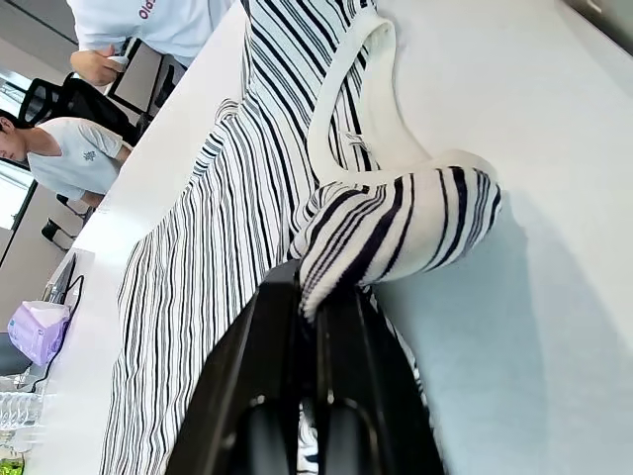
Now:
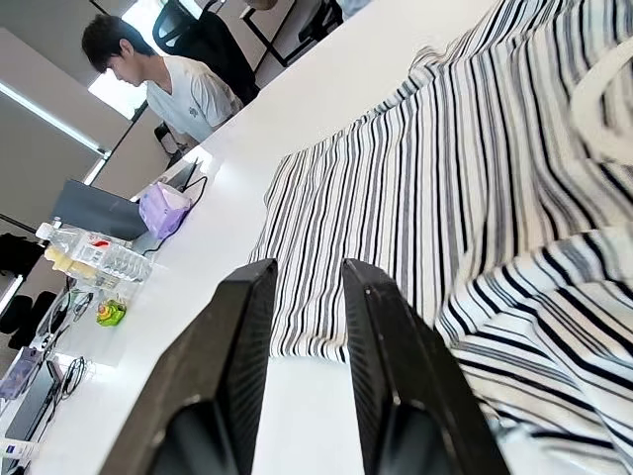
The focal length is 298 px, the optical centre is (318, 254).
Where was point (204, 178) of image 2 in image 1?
[80, 278]
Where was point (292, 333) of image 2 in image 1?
[156, 457]
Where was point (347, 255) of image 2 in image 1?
[194, 341]
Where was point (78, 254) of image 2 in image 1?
out of view
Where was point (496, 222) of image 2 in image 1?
hidden
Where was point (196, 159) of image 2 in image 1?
[74, 257]
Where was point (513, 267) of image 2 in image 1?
hidden
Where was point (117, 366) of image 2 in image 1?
out of view
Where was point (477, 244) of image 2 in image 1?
hidden
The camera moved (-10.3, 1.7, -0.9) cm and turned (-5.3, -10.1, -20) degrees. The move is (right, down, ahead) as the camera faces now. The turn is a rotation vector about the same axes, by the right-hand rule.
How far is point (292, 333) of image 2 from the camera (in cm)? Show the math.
In image 1: (156, 457)
Lens distortion: small
With the camera's turn undone = (156, 457) rotated by (5.3, 10.1, 20) degrees = (177, 355)
Disparity in x = 177 − 292 = -115 px
Pixels from centre = 177 − 318 = -141 px
Depth = (focal length × move right − pixels from centre × move ahead) / disparity = (298 × (-10.3) − (-141) × (-0.9)) / (-115) = (-3069.4 − 126.9) / (-115) = -3196.3 / (-115) = 27.8 cm
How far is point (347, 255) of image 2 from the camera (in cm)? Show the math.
In image 1: (194, 341)
Lens distortion: small
With the camera's turn undone = (194, 341) rotated by (5.3, 10.1, 20) degrees = (237, 273)
Disparity in x = 237 − 347 = -110 px
Pixels from centre = 237 − 318 = -81 px
Depth = (focal length × move right − pixels from centre × move ahead) / disparity = (298 × (-10.3) − (-81) × (-0.9)) / (-110) = (-3069.4 − 72.9) / (-110) = -3142.3 / (-110) = 28.6 cm
